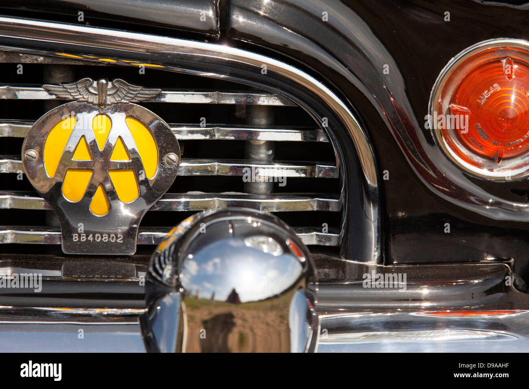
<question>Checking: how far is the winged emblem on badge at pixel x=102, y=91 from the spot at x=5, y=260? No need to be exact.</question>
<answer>6 inches</answer>
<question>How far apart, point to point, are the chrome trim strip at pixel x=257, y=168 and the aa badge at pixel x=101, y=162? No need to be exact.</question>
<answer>5 inches</answer>
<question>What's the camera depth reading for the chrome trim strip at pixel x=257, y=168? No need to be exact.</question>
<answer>23 inches</answer>
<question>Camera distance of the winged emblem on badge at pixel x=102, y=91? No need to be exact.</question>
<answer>22 inches</answer>
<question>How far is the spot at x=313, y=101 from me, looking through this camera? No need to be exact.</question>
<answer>22 inches</answer>
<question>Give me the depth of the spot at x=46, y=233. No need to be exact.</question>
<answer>23 inches</answer>
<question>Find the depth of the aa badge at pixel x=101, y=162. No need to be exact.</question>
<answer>23 inches</answer>
